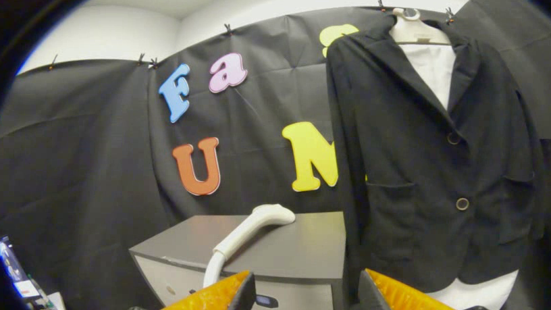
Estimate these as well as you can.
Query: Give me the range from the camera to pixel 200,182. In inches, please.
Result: Pixel 200,182 sits about 39.9 in away.
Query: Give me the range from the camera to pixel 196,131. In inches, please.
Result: Pixel 196,131 sits about 39.9 in away.
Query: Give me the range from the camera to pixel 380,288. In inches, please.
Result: Pixel 380,288 sits about 3.8 in away.
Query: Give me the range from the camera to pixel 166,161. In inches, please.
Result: Pixel 166,161 sits about 41.6 in away.
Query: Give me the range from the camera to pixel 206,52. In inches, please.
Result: Pixel 206,52 sits about 39.6 in away.
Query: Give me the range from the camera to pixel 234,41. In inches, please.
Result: Pixel 234,41 sits about 38.0 in away.
